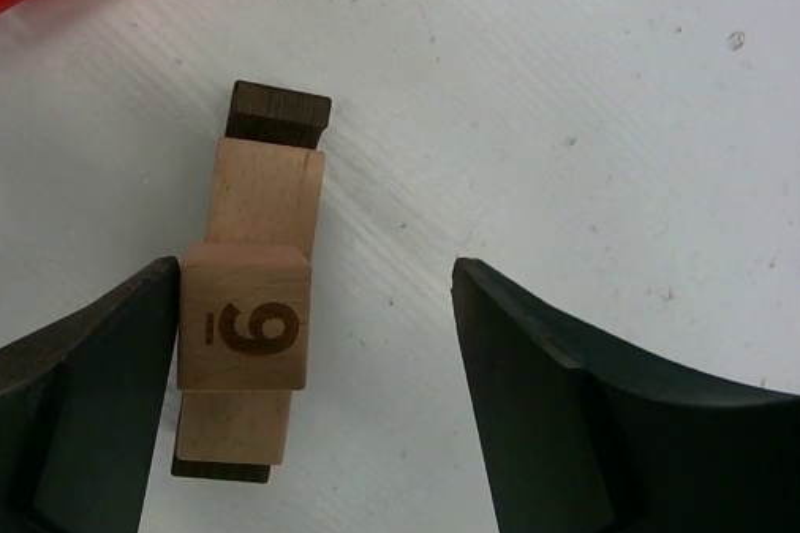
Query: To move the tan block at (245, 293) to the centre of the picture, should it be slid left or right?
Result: Right
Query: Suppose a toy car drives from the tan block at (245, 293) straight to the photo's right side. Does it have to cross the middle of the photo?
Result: Yes
